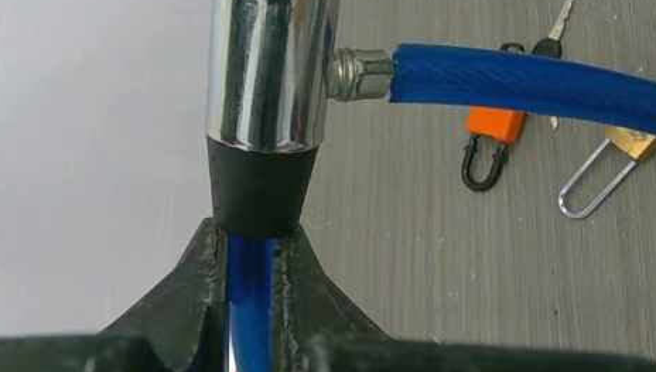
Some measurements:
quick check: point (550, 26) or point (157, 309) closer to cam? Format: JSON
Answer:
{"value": "point (157, 309)"}
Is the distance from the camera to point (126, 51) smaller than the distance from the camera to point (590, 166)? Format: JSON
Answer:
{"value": false}
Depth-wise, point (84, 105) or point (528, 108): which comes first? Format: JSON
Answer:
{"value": "point (528, 108)"}
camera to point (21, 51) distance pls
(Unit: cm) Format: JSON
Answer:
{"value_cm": 66.2}
